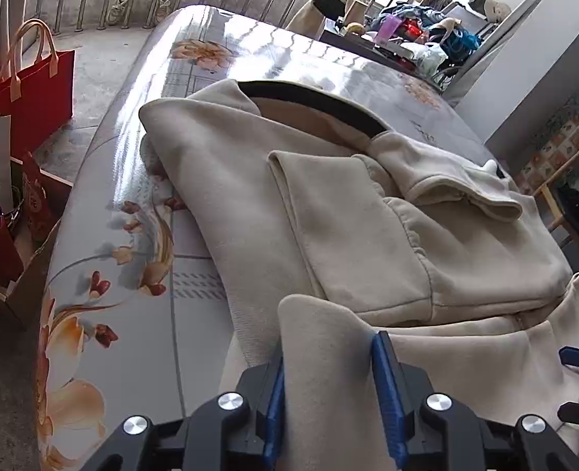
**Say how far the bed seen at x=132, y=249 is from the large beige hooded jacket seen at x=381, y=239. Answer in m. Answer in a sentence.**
The 3D distance between the bed seen at x=132, y=249 and the large beige hooded jacket seen at x=381, y=239 comes to 0.126 m.

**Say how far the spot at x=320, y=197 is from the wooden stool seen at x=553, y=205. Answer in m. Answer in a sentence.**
The 3D distance between the spot at x=320, y=197 and the wooden stool seen at x=553, y=205 comes to 1.366 m.

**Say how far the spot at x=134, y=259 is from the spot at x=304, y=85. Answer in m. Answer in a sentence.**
The 3D distance between the spot at x=134, y=259 and the spot at x=304, y=85 comes to 0.178 m.

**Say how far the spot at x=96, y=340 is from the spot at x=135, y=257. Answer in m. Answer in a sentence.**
The 3D distance between the spot at x=96, y=340 and the spot at x=135, y=257 comes to 0.041 m.

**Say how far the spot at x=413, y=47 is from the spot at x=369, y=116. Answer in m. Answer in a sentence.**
The 3D distance between the spot at x=413, y=47 and the spot at x=369, y=116 comes to 1.253 m.

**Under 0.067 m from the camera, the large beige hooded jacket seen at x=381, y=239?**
No.

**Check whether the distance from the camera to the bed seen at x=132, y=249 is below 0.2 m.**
Yes.

